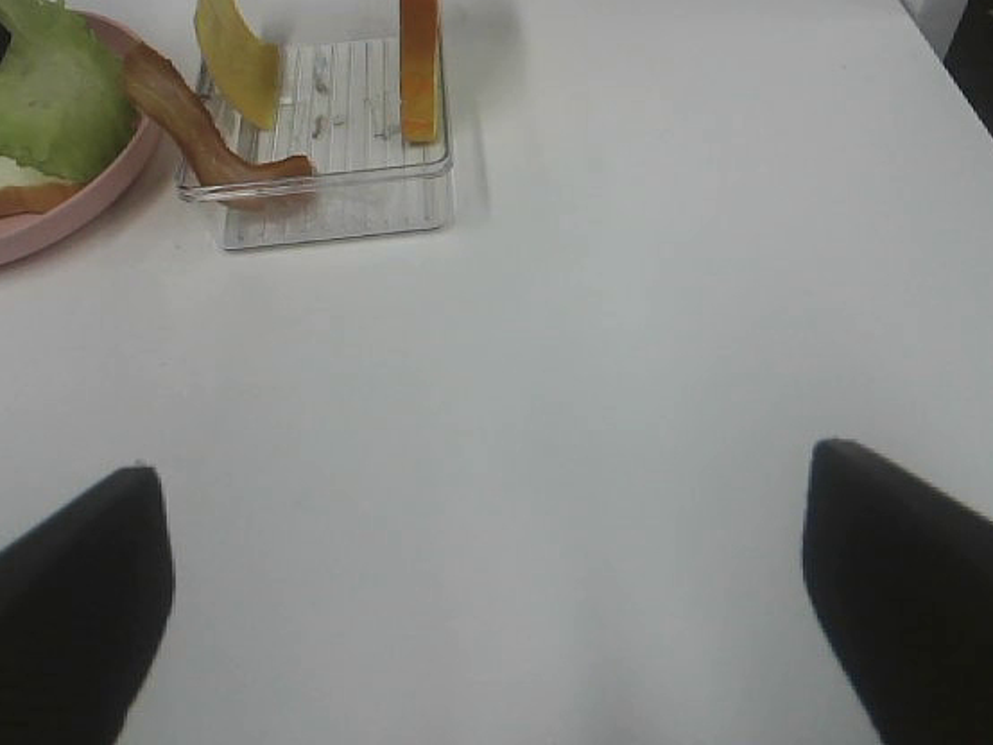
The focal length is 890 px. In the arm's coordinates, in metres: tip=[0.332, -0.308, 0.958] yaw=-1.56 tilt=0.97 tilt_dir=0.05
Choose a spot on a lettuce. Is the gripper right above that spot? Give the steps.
Lettuce: pixel (52, 110)
Where the gripper would land: below the picture
Error right in the picture ≈ -0.224 m
Error up in the picture ≈ 0.298 m
Picture right, in the arm's axes = (cos(yaw), sin(yaw)) = (cos(-1.56), sin(-1.56)) = (0.011, -1.000)
Picture up, in the arm's axes = (-sin(yaw), cos(yaw)) = (1.000, 0.011)
Move = error right · picture right + error up · picture up = -0.224 · (0.011, -1.000) + 0.298 · (1.000, 0.011) = (0.296, 0.227) m
New position = tip + move = (0.332, -0.308) + (0.296, 0.227) = (0.628, -0.081) m
Length of the move = √(0.296² + 0.227²) = 0.373 m
Lined up (within 0.02 m)? 0.373 ≥ 0.02, so no
